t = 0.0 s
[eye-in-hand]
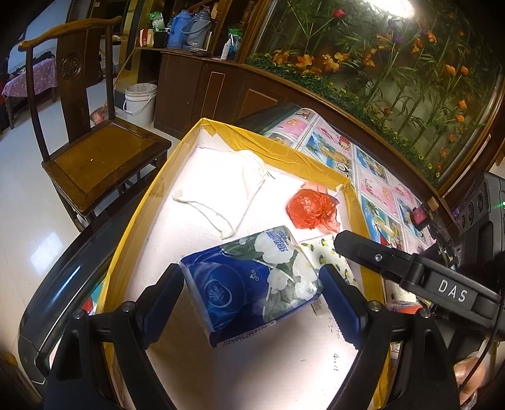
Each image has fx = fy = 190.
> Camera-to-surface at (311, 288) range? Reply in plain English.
Relative to the camera, the surface at (311, 288) sits at a depth of 10.3 centimeters.
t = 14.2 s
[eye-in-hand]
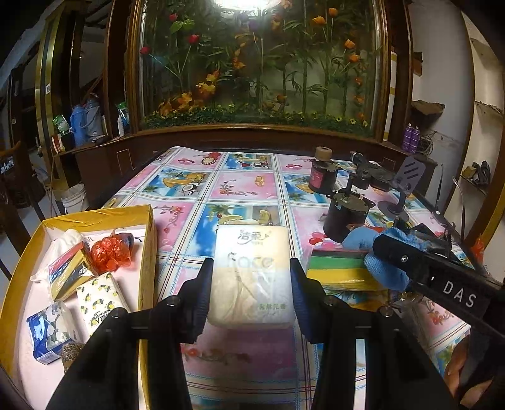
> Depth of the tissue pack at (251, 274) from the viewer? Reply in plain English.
The tissue pack at (251, 274) has a depth from the camera of 10.8 centimeters.
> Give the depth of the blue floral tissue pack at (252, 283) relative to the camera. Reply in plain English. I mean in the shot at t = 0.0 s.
The z-distance from the camera to the blue floral tissue pack at (252, 283) is 10.2 centimeters.
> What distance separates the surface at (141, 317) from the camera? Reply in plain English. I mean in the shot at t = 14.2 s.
The photo places the surface at (141, 317) at a depth of 6.5 centimeters.
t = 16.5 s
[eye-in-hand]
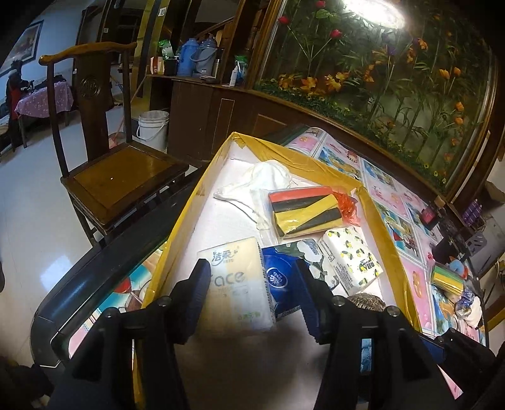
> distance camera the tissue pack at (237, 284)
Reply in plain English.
The tissue pack at (237, 284) lies at roughly 10.6 centimeters from the camera.
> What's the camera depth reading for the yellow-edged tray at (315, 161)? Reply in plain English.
The distance from the camera to the yellow-edged tray at (315, 161) is 28.6 centimeters.
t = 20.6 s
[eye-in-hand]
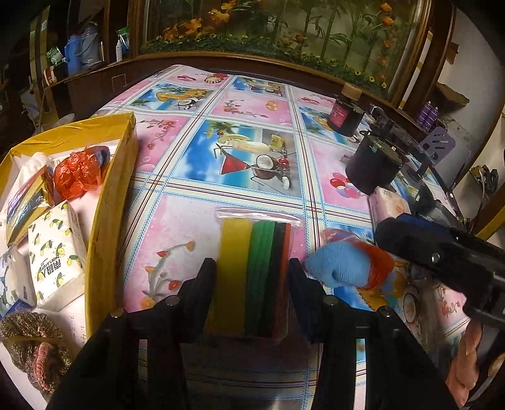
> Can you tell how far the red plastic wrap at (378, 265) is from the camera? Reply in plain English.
The photo places the red plastic wrap at (378, 265) at a depth of 11.4 centimeters.
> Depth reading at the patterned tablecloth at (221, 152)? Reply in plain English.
The depth of the patterned tablecloth at (221, 152) is 20.9 centimeters.
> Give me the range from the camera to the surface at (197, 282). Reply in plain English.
The surface at (197, 282) has a depth from the camera of 9.2 centimeters.
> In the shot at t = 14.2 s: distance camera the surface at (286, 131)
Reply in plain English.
Relative to the camera, the surface at (286, 131) sits at a depth of 117.1 centimeters.
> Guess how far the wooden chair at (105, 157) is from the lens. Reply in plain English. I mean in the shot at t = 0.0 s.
The distance between the lens and the wooden chair at (105, 157) is 52.5 centimeters.
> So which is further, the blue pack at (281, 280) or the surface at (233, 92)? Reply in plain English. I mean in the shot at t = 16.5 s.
As for the blue pack at (281, 280) and the surface at (233, 92), the farther away is the surface at (233, 92).
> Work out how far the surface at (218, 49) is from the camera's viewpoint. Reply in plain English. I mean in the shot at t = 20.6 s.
Seen from the camera, the surface at (218, 49) lies at a depth of 85.7 centimeters.
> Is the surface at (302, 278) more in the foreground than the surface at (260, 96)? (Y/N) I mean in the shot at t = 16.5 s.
Y.
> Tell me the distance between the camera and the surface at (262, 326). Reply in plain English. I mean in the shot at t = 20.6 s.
The camera is separated from the surface at (262, 326) by 9.9 centimeters.
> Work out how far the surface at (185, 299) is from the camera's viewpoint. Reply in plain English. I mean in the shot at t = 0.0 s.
The photo places the surface at (185, 299) at a depth of 13.5 centimeters.
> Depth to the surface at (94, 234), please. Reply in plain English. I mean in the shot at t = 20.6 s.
From the lens, the surface at (94, 234) is about 8.1 centimeters away.
